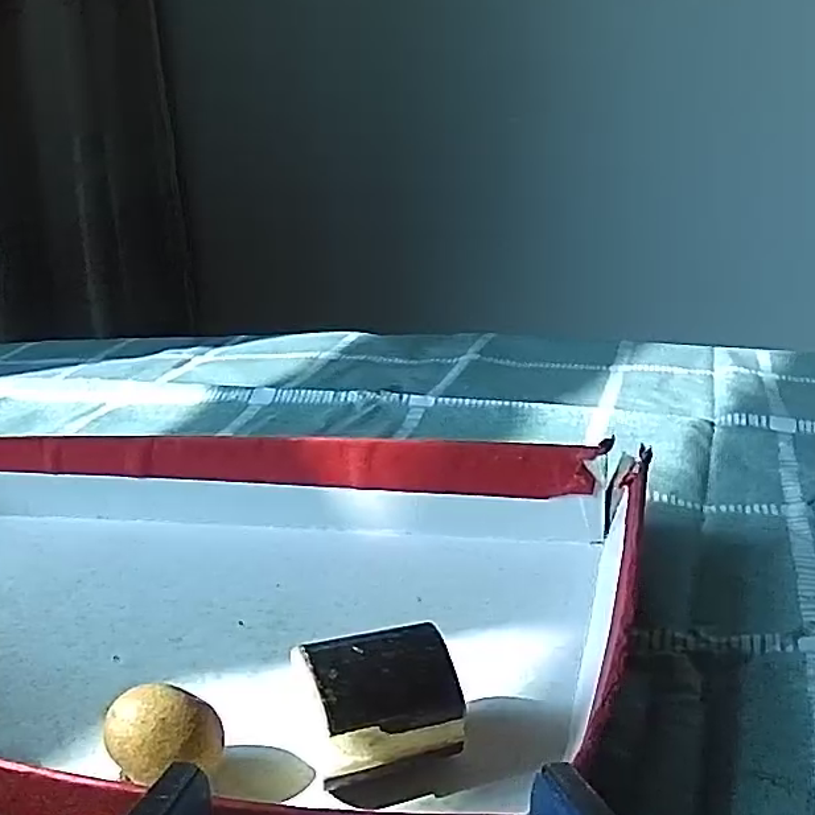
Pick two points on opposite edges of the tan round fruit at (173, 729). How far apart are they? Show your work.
Physical span ~ 2.9 cm
Edges: (103, 741), (220, 722)
Span in pixels = sqrt((220 - 103)**2 + (741 - 722)**2) = 119 px
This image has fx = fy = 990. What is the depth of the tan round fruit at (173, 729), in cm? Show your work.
Depth = focal length * physical span / span in pixels = 990 * 2.9 / 119 = 24.1 cm
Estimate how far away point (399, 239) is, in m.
1.24
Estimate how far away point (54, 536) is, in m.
0.38
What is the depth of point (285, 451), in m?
0.37
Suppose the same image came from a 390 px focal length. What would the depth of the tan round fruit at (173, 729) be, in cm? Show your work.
Depth = focal length * physical span / span in pixels = 390 * 2.9 / 119 = 9.5 cm
